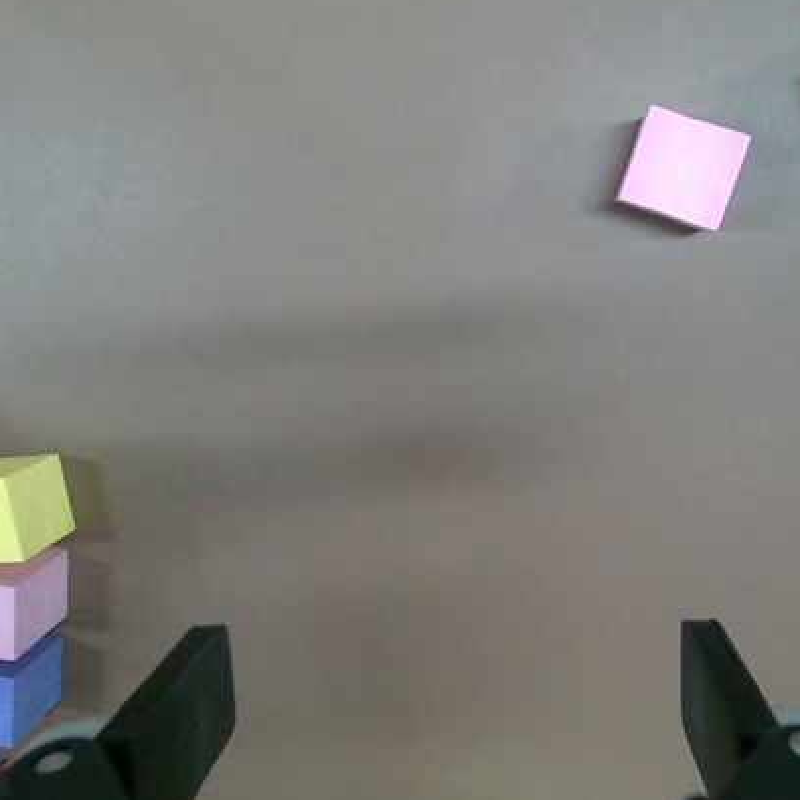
Q: If I want the fingers aimed exactly at the pale pink block seen at (686, 160), how do I shift them without going forward? Round it.
A: 0.12 metres to the right, then 0.14 metres up
Q: the depth at the pale pink block seen at (686, 160)? Round it.
A: 0.45 metres
